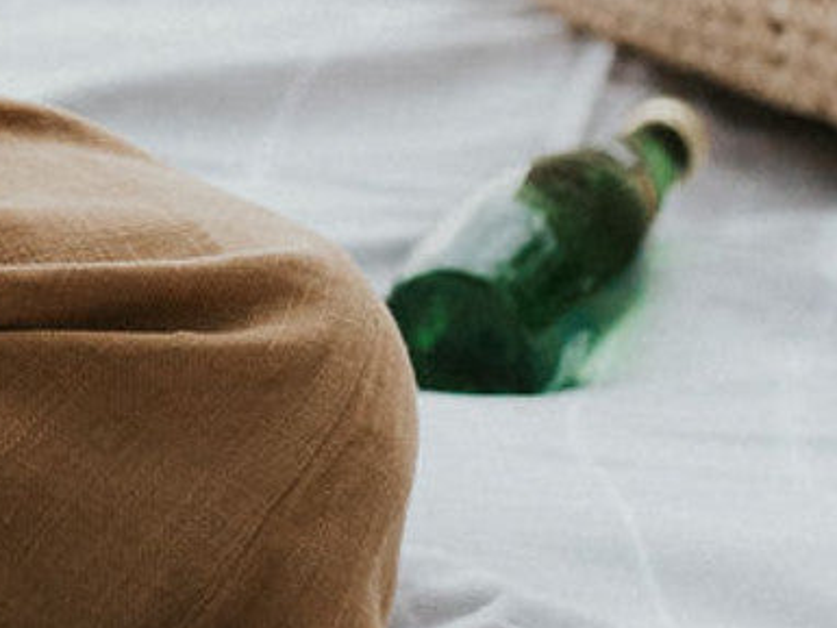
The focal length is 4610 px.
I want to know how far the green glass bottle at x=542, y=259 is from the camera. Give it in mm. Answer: I'd say 1751mm.
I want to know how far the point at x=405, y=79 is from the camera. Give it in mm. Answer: I'd say 2003mm.
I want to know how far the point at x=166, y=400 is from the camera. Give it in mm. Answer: I'd say 1351mm.
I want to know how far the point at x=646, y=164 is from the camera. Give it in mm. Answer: I'd say 1818mm.
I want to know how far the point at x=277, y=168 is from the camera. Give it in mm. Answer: I'd say 1915mm.
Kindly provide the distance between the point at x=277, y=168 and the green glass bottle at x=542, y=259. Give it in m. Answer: Just about 0.190m.
